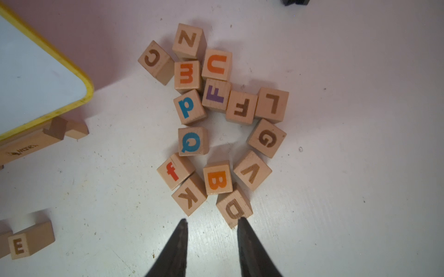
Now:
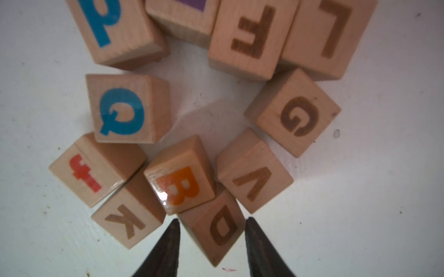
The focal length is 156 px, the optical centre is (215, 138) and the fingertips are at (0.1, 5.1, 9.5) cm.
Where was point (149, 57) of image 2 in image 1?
[200, 119]
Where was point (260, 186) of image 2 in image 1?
[255, 174]
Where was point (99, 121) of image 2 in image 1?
[181, 146]
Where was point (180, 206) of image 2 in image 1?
[215, 191]
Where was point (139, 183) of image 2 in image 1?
[196, 177]
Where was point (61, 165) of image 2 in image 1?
[162, 167]
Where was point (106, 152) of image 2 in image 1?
[182, 161]
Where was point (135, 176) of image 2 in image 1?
[193, 173]
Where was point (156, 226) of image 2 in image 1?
[203, 200]
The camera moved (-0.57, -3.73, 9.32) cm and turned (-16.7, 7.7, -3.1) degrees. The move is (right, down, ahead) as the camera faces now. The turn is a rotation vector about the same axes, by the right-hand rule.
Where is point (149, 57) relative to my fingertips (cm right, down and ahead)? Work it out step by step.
Match in image 1: (200, 119)
Lens distortion: small
Corrected for the turn = (200, 119) rotated by (16.7, -7.7, 3.1) degrees = (179, 67)
Parallax in x = 179 - 149 = 30 px
Pixels from centre = 179 - 215 = -36 px
Depth = (focal length × move right - pixels from centre × move ahead) / parallax = (156 × (-0.57) - (-36) × 9.32) / 30 = (-88.92 - (-335.52)) / 30 = 246.6 / 30 = 8.2 cm
Right of the camera ≈ -3.5 cm
Down from the camera ≈ -4.0 cm
Offset = (right, down, depth) - fingertips = (-3.5, -4.0, 8.2) - (0.1, 5.1, 9.5) = (-3.6, -9.1, -1.3) cm
Would closing now pinch that exact spot? no
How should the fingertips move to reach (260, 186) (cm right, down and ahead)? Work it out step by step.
Match in image 1: (255, 174)
Lens distortion: small
Corrected for the turn = (255, 174) rotated by (16.7, -7.7, 3.1) degrees = (232, 129)
Parallax in y = 129 - 186 = -57 px
Pixels from centre = 129 - 138 = -9 px
Depth = (focal length × move down - pixels from centre × move ahead) / parallax = (156 × (-3.73) - (-9) × 9.32) / (-57) = (-581.88 - (-83.88)) / (-57) = -498 / (-57) = 8.7 cm
Right of the camera ≈ 2.6 cm
Down from the camera ≈ 2.5 cm
Offset = (right, down, depth) - fingertips = (2.6, 2.5, 8.7) - (0.1, 5.1, 9.5) = (2.5, -2.6, -0.8) cm
Would closing now pinch that exact spot? no
